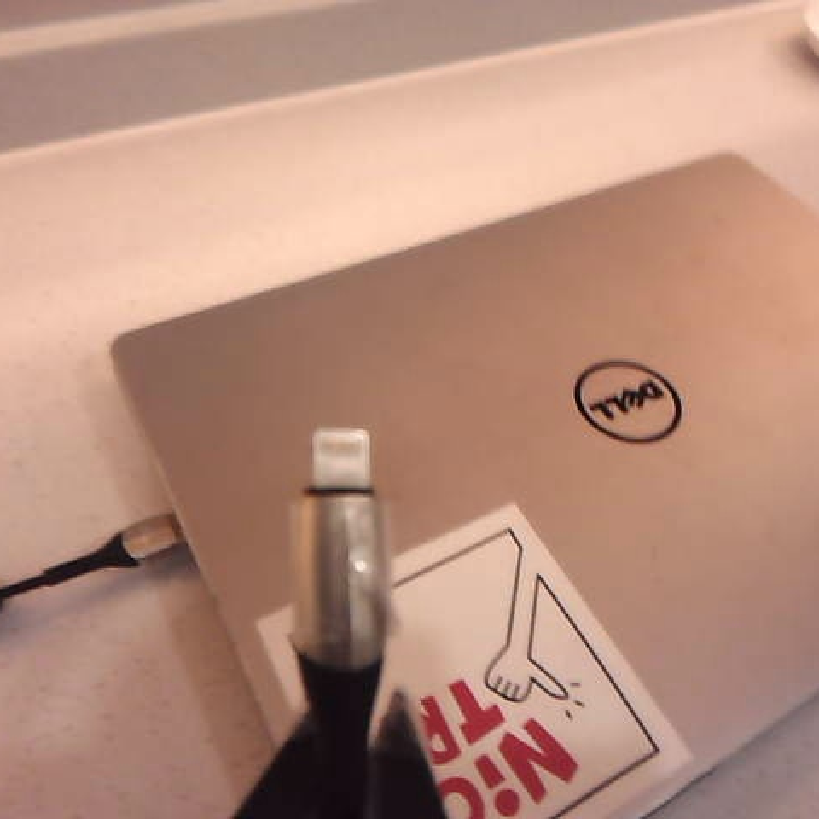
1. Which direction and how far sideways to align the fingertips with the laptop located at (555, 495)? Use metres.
Maybe 0.049 m right.
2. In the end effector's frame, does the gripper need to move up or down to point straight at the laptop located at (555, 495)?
It's down in the gripper's frame.
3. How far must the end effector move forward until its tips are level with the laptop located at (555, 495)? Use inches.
I'd say 5.9 in.
